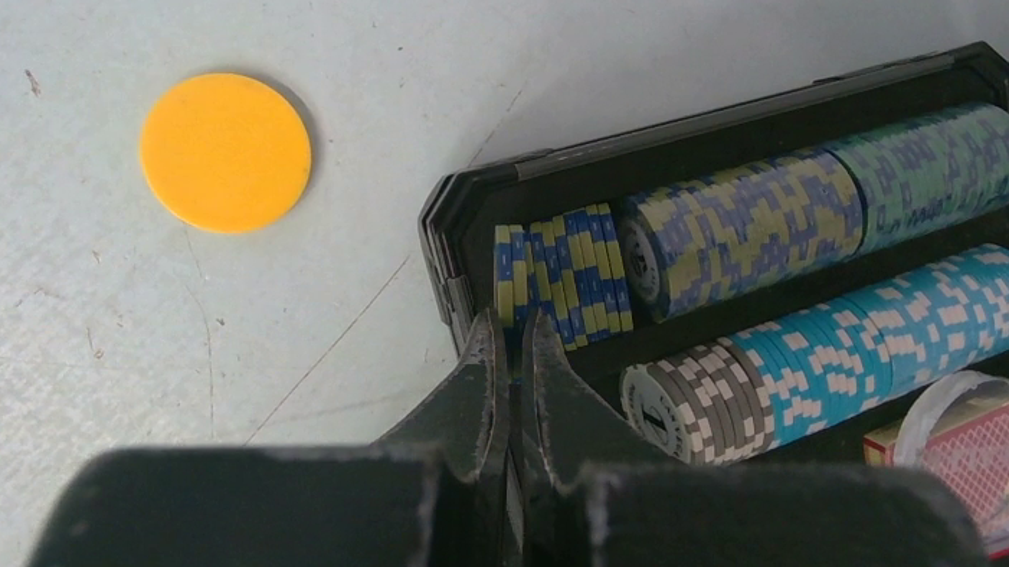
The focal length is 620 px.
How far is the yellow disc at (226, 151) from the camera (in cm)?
19.6
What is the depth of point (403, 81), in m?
0.210
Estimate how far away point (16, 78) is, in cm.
18.1
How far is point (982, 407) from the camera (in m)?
0.208
